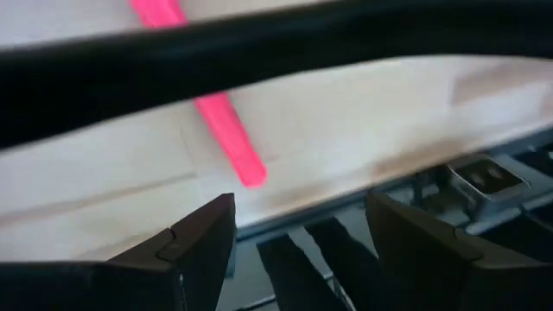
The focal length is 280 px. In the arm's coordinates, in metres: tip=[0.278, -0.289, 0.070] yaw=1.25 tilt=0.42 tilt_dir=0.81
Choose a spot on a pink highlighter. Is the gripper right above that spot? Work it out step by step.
Pink highlighter: pixel (160, 12)
Spot straight below the gripper: (245, 128)
Gap right in the picture ≈ -0.038 m
Gap up in the picture ≈ 0.065 m
Picture right, in the arm's axes = (cos(yaw), sin(yaw)) = (cos(1.25), sin(1.25)) = (0.315, 0.949)
Picture up, in the arm's axes = (-sin(yaw), cos(yaw)) = (-0.949, 0.315)
Move = gap right × picture right + gap up × picture up = -0.038 × (0.315, 0.949) + 0.065 × (-0.949, 0.315) = (-0.074, -0.016) m
New position = tip + move = (0.278, -0.289) + (-0.074, -0.016) = (0.204, -0.305) m
Distance to move = √((-0.074)² + (-0.016)²) = 0.076 m
Lined up (within 0.02 m)? 0.076 ≥ 0.02, so no
